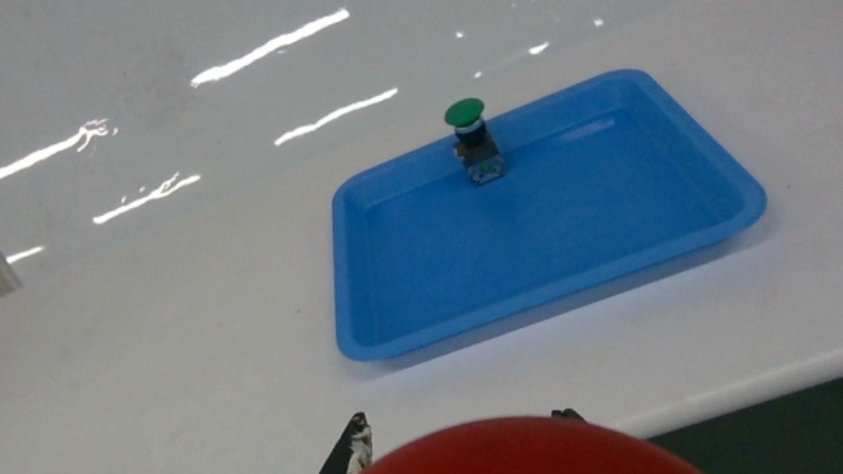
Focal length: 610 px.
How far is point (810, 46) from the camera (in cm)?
55.5
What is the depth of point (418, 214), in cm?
60.1
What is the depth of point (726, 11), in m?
0.643
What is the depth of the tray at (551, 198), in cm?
49.0
